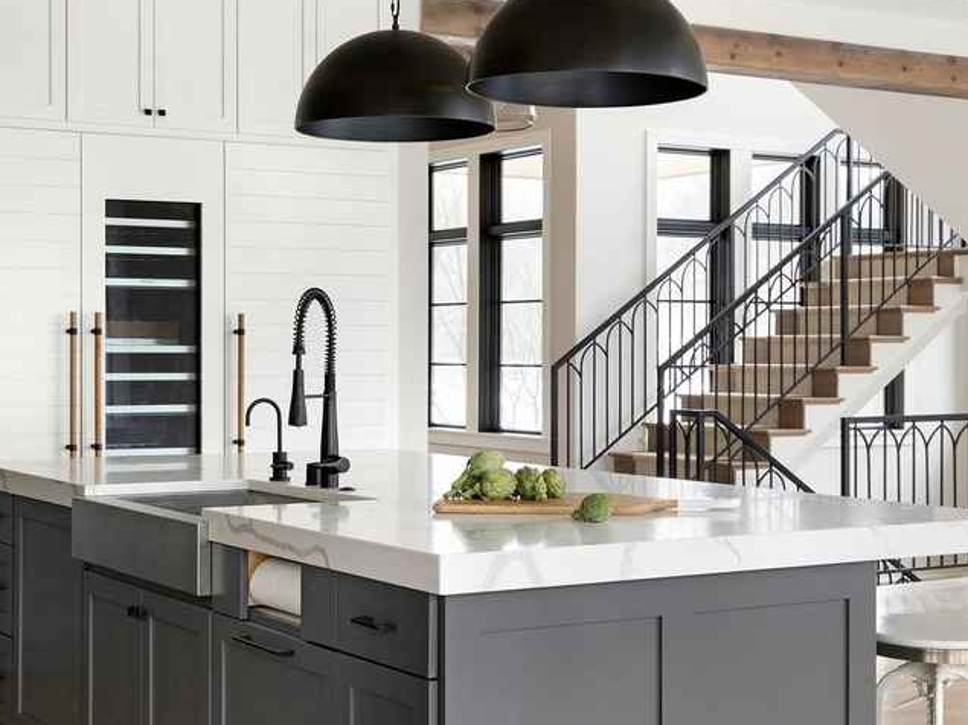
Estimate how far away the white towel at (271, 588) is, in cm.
350.0
